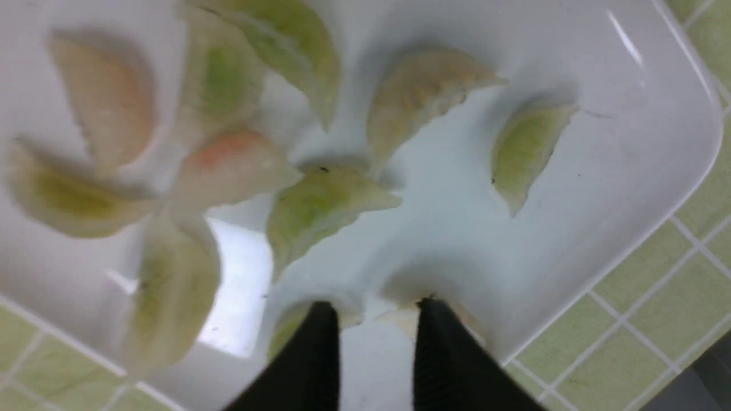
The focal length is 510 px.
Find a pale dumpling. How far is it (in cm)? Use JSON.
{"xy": [435, 75], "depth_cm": 17.8}
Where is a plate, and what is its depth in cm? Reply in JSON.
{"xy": [597, 53], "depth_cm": 19.1}
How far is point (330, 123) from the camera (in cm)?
18.9
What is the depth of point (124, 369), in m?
0.216
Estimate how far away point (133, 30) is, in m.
0.171
